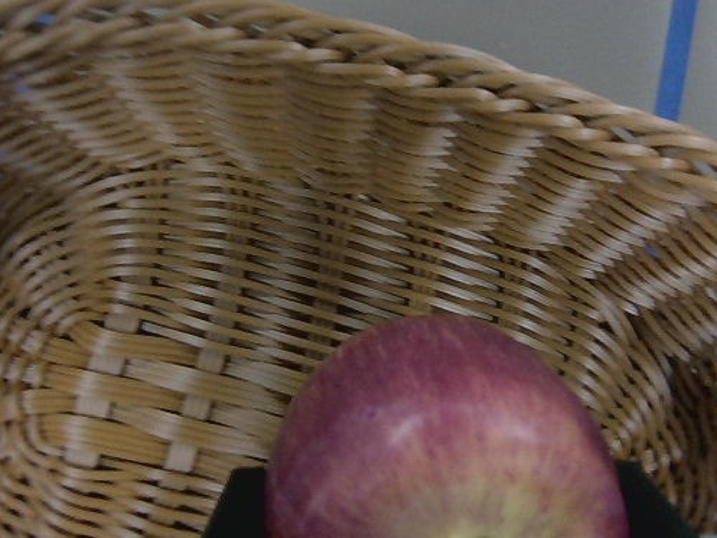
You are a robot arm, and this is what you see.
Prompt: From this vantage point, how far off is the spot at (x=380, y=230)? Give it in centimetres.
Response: 22.9

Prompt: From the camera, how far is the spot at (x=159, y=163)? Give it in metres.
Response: 0.227

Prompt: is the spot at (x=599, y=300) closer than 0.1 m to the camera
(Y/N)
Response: N

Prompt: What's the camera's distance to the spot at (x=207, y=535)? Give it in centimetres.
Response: 12.3

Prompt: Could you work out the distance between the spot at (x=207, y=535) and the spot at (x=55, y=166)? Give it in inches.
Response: 5.6

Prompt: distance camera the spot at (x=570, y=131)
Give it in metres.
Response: 0.175

